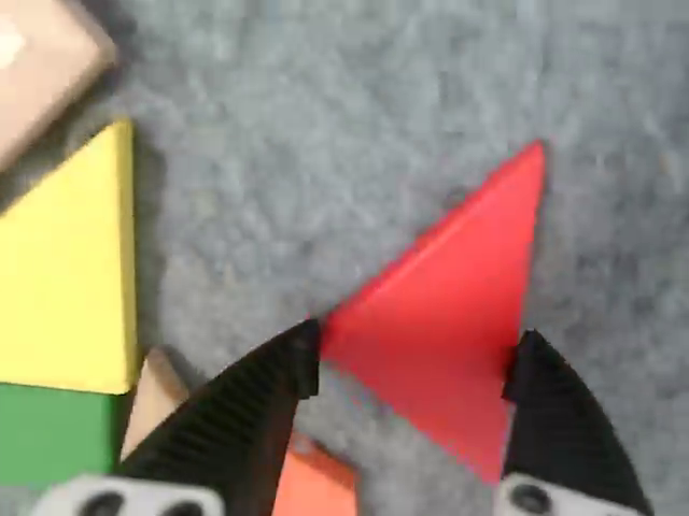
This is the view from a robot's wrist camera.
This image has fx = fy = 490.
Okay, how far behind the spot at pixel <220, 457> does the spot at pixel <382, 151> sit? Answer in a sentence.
Compared with the spot at pixel <220, 457>, the spot at pixel <382, 151> is farther from the lens by 2.4 centimetres.
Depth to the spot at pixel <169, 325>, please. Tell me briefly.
The spot at pixel <169, 325> sits 12.5 centimetres from the camera.
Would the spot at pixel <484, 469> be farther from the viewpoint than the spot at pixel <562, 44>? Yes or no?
Yes.
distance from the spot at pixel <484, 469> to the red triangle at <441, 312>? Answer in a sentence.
In the real scene, the spot at pixel <484, 469> and the red triangle at <441, 312> are separated by 5.3 centimetres, point to point.
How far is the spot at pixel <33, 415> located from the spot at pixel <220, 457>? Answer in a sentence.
In the real scene, the spot at pixel <33, 415> and the spot at pixel <220, 457> are separated by 7.1 centimetres, point to point.
